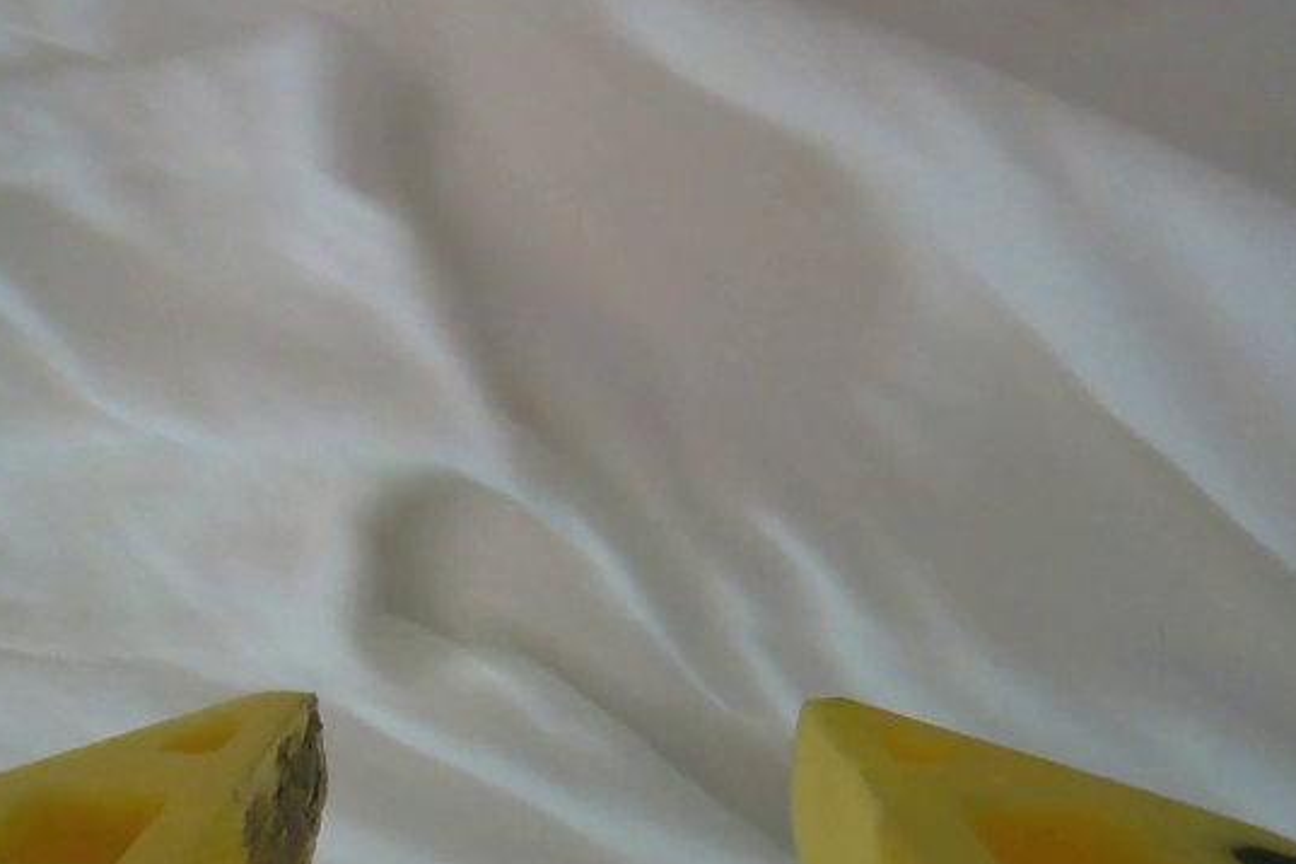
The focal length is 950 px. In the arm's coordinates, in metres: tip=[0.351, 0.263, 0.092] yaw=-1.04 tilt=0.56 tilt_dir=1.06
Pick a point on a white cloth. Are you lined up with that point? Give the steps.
White cloth: at (450, 314)
Spot straight below the gripper: (684, 598)
Error right in the image ≈ -0.044 m
Error up in the image ≈ 0.050 m
Image right, in the arm's axes = (cos(yaw), sin(yaw)) = (cos(-1.04), sin(-1.04)) = (0.506, -0.862)
Image up, in the arm's axes = (-sin(yaw), cos(yaw)) = (0.862, 0.506)
Move = error right × image right + error up × image up = -0.044 × (0.506, -0.862) + 0.050 × (0.862, 0.506) = (0.021, 0.063) m
New position = tip + move = (0.351, 0.263) + (0.021, 0.063) = (0.372, 0.326) m
Length of the move = √(0.021² + 0.063²) = 0.066 m
Lined up (within 0.02 m)? 0.066 ≥ 0.02, so no
